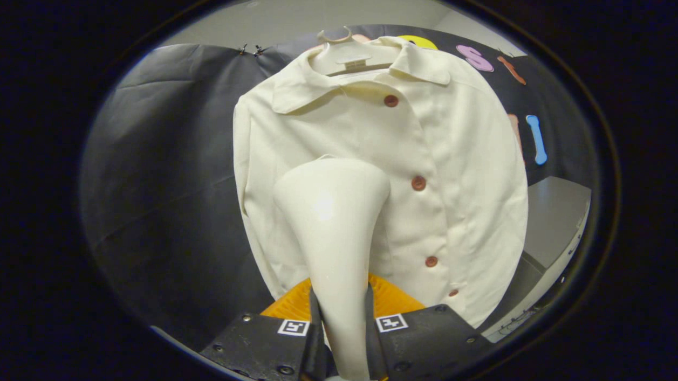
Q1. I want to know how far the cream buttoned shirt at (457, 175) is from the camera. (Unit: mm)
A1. 155 mm.

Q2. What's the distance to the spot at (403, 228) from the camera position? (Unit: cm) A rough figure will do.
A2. 17 cm.

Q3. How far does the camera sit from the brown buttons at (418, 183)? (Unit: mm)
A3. 163 mm.

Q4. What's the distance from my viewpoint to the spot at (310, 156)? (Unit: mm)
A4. 182 mm.

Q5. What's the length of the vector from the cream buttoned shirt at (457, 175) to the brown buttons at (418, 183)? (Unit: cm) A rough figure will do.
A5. 5 cm.

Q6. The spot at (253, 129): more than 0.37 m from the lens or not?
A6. No.

